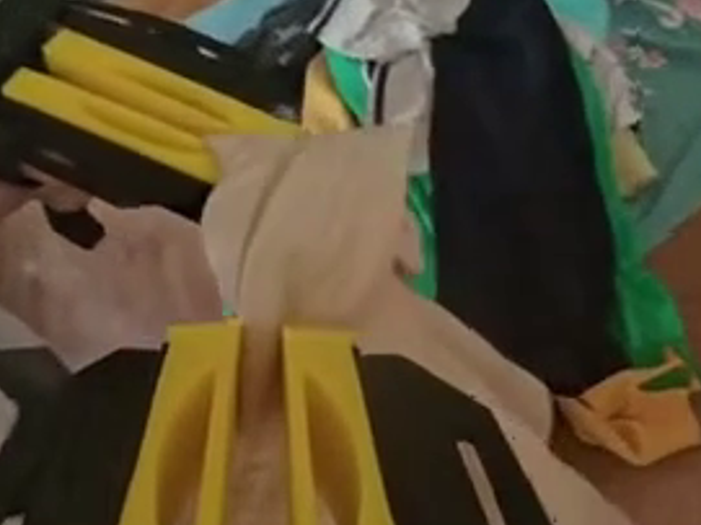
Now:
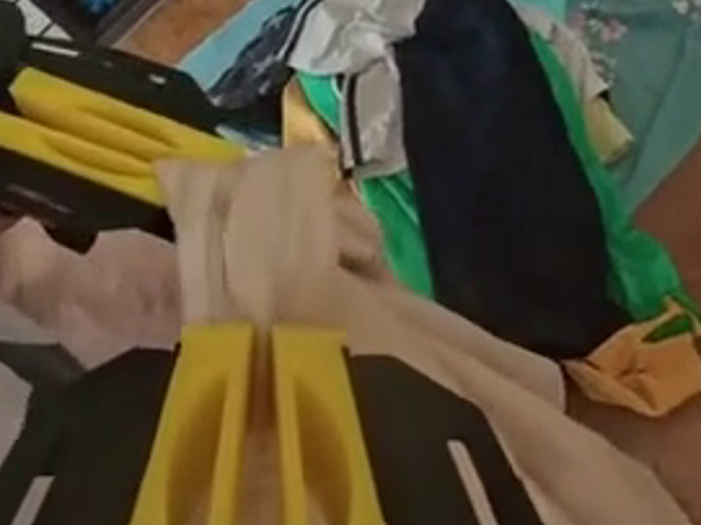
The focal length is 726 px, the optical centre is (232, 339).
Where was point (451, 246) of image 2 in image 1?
[461, 258]
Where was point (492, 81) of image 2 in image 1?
[526, 94]
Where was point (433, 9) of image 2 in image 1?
[476, 9]
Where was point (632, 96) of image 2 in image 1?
[662, 133]
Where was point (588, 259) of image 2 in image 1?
[595, 293]
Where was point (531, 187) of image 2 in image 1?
[549, 210]
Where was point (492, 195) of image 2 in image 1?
[508, 212]
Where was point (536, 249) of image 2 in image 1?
[545, 275]
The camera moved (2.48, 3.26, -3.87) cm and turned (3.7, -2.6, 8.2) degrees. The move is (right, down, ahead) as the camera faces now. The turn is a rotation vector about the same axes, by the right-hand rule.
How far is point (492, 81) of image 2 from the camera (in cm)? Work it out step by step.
In image 1: (526, 94)
Lens distortion: too large to triangulate
Depth ≈ 92.7 cm
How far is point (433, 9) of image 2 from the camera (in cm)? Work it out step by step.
In image 1: (476, 9)
Lens distortion: too large to triangulate
Depth ≈ 101.1 cm
